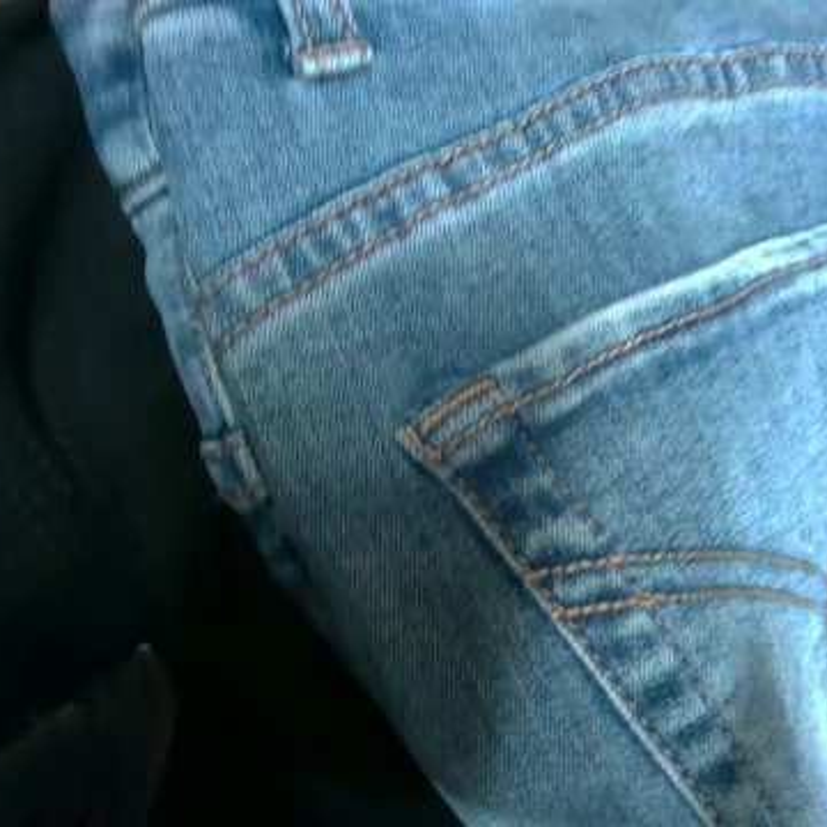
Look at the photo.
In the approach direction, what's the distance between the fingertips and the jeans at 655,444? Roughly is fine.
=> 5 centimetres
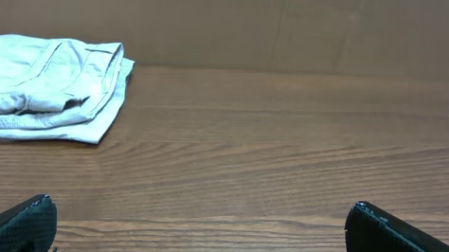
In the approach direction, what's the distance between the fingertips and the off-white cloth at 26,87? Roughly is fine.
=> 31 centimetres
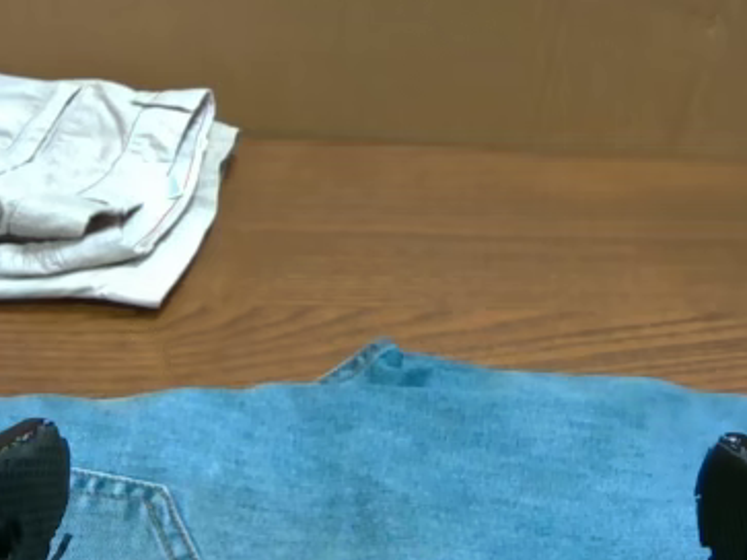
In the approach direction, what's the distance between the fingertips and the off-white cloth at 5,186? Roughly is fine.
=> 31 centimetres
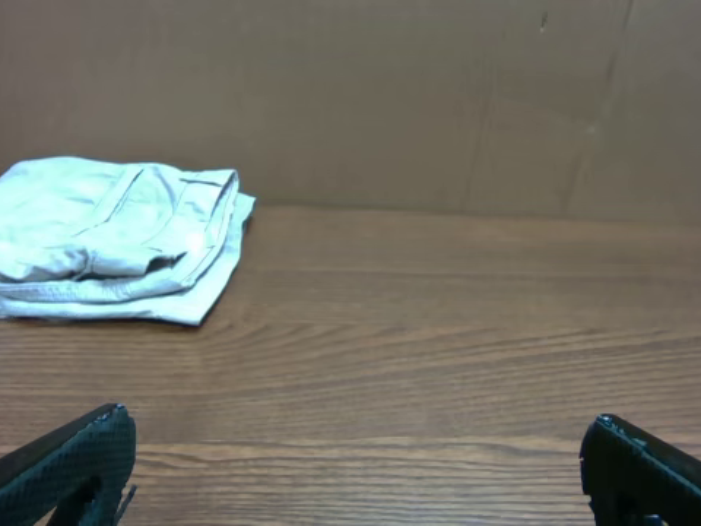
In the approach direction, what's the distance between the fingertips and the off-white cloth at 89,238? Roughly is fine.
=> 31 centimetres
